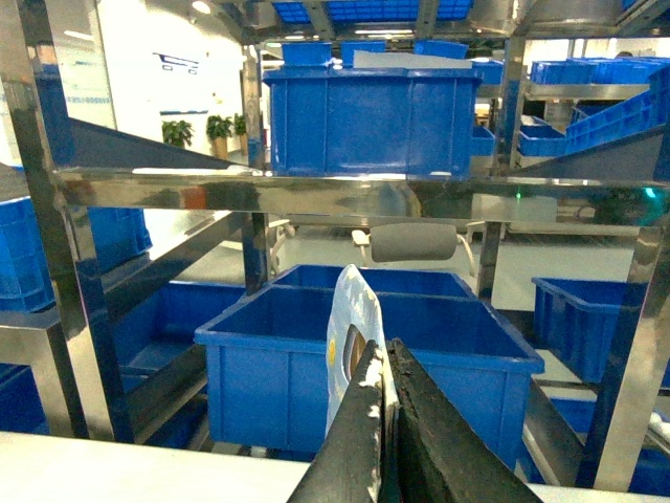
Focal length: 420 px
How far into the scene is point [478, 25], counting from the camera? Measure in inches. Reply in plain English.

Point [478, 25] appears at a camera distance of 37.8 inches.

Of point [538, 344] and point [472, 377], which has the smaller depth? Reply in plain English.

Of point [538, 344] and point [472, 377], the lower depth value goes to point [472, 377].

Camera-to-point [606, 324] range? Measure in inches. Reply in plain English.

Point [606, 324] lies at roughly 34.8 inches from the camera.

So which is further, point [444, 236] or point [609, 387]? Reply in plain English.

Comparing how far point [444, 236] and point [609, 387] are from the camera, the farther is point [444, 236].

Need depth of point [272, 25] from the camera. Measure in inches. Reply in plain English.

Along the camera's viewing axis, point [272, 25] is 40.2 inches out.

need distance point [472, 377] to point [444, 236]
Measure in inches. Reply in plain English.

The Euclidean distance from point [472, 377] to point [444, 236] measures 55.2 inches.

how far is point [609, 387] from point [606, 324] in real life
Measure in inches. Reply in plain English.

Going straight from point [606, 324] to point [609, 387] covers 19.2 inches.

